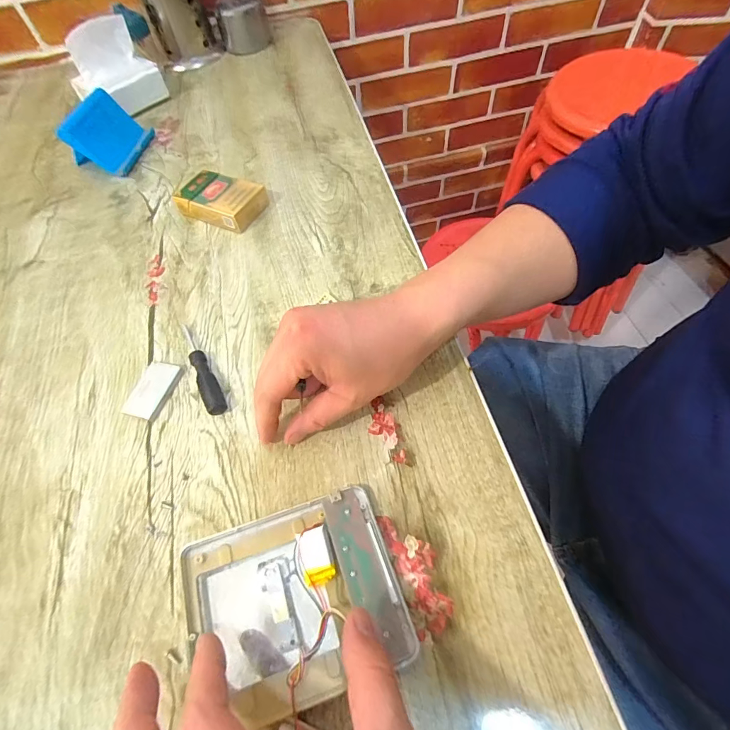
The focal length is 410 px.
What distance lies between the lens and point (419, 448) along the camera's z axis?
0.297m

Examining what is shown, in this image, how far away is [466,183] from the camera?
46.00 inches

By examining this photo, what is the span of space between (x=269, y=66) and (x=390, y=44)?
12.75 inches

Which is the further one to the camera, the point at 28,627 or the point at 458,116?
the point at 458,116

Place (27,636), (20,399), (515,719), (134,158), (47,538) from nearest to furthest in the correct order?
(515,719)
(27,636)
(47,538)
(20,399)
(134,158)

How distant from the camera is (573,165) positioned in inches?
12.50

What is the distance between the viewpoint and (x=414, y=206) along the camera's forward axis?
3.890 ft

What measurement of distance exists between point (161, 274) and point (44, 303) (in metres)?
0.116

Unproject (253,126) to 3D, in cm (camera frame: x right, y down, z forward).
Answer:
(-15.1, -32.3, 54.8)

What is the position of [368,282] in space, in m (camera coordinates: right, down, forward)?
(0.004, -0.078, 0.385)

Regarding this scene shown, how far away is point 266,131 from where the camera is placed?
0.539 m

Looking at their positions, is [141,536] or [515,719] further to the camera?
[141,536]

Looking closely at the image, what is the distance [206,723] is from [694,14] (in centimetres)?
139.3

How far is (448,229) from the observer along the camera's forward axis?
0.843m

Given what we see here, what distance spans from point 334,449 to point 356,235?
0.756ft

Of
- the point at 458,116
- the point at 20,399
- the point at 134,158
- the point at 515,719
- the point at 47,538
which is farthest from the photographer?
the point at 458,116

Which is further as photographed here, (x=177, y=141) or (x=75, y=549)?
(x=177, y=141)

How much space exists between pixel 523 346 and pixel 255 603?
14.90 inches

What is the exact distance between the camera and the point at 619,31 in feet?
3.043

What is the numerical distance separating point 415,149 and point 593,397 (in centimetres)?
87.2

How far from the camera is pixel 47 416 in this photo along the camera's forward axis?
1.095ft

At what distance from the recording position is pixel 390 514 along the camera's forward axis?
275mm

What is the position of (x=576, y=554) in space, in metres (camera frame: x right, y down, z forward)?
(0.208, 0.186, 0.397)
